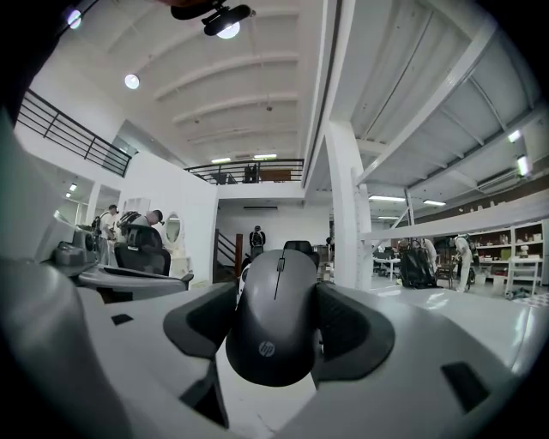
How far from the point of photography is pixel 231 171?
4161mm

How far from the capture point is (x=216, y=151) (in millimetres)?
5936

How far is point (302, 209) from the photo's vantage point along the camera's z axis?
14.469 ft

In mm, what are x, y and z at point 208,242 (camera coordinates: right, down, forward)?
(-1130, 350, 2027)

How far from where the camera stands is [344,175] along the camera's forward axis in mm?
974

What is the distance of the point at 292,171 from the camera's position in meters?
3.848

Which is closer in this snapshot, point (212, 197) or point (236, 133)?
point (212, 197)

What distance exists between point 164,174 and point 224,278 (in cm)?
281.6

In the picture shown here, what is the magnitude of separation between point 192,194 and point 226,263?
2438 mm

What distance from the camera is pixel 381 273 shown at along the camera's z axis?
13.280ft

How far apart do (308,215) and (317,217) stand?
33.2 centimetres

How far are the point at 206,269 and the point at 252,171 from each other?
316.7cm

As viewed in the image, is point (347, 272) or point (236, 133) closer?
point (347, 272)

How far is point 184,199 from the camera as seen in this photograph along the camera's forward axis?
2156 mm

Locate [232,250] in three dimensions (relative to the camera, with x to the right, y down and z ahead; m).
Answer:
(-1.308, 0.892, 3.773)

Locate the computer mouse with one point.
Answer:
(276,321)

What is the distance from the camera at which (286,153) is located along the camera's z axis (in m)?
6.042

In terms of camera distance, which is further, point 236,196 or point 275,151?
point 275,151
